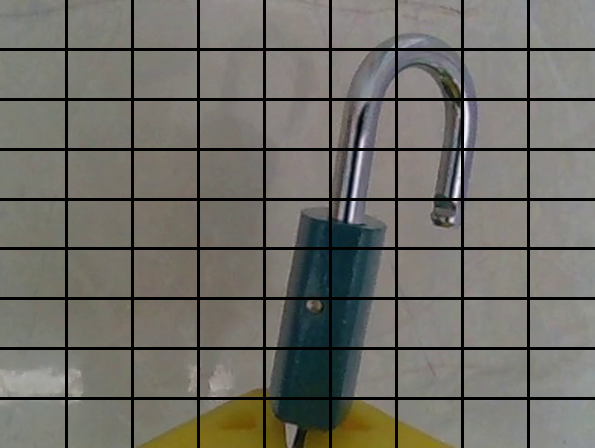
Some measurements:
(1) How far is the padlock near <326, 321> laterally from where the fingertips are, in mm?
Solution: 3 millimetres to the right
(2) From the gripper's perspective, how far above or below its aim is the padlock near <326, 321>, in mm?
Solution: 29 millimetres up
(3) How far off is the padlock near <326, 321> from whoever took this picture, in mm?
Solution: Around 69 millimetres
